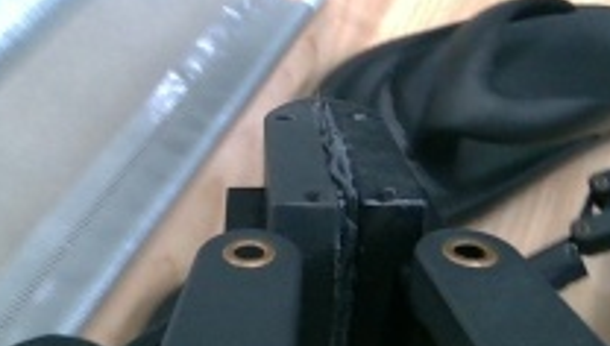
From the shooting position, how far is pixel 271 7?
0.384 meters

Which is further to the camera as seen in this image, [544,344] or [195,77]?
[195,77]

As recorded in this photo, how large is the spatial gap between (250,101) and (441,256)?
282 millimetres

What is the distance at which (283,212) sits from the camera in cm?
8.0

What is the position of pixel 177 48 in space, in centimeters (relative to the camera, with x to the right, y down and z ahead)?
(-7.2, -7.0, 34.9)

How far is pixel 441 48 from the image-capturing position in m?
0.359

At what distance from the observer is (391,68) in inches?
14.26

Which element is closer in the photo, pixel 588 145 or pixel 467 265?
pixel 467 265

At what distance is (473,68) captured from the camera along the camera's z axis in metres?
0.327

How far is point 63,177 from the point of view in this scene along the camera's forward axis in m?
0.293

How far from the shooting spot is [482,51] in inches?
13.07

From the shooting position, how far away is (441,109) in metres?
0.324

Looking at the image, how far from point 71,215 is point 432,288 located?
0.246 m

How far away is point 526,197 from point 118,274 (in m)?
0.228

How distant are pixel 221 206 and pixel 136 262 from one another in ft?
0.165

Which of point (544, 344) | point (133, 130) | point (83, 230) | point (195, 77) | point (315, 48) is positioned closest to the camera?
point (544, 344)

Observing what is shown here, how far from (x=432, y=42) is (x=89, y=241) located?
221 mm

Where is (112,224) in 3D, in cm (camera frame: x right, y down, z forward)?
(-8.9, 2.3, 28.8)

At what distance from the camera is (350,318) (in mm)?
86

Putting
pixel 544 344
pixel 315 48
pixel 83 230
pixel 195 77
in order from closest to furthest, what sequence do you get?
pixel 544 344 < pixel 83 230 < pixel 195 77 < pixel 315 48

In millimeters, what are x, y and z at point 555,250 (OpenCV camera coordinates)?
(103, 32, 274)

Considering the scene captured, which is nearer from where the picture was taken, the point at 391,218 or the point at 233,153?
the point at 391,218

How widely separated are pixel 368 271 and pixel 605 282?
31.6 cm
